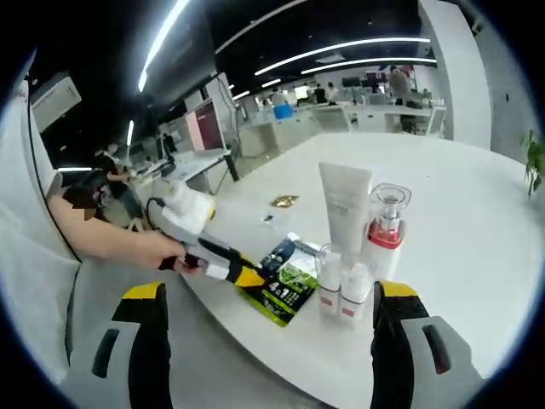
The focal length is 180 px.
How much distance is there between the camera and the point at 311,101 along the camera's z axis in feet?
14.463

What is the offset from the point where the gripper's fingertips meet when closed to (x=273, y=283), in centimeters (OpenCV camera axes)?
(-0.4, 7.6, 15.7)

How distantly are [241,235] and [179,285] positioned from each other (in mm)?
194

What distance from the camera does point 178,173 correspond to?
71.9 cm

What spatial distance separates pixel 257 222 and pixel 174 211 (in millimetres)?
268

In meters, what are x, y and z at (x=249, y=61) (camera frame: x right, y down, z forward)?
(-0.521, -3.712, 3.559)

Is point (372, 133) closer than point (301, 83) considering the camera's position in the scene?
Yes

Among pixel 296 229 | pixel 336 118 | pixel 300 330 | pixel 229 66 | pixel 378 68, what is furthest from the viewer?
pixel 229 66

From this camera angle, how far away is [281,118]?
288.8 centimetres

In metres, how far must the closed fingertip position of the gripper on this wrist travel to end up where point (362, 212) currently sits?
0.098

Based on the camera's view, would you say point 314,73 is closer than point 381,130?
No

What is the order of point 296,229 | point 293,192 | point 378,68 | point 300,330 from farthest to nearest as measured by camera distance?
point 378,68, point 293,192, point 296,229, point 300,330

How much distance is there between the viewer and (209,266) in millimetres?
233

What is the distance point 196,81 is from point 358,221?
2.259ft

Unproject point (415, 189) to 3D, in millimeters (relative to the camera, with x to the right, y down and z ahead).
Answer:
(395, -43, 371)

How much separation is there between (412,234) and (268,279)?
0.950 feet

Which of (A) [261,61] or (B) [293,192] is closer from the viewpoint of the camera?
(B) [293,192]

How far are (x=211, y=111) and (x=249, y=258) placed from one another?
597mm

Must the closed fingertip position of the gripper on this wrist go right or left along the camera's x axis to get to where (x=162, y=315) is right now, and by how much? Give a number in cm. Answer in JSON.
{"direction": "left", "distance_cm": 6.5}

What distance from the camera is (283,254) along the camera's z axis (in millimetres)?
339

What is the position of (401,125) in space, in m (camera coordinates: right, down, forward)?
(2.268, -1.370, 2.258)

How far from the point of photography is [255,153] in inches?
147.99

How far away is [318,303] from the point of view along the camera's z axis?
231 millimetres

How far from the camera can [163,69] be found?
23.10 inches

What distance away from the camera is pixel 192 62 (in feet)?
1.546

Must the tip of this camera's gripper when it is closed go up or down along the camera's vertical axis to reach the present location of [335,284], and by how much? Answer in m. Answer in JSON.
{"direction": "down", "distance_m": 0.022}

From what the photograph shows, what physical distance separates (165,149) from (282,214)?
133.7 centimetres
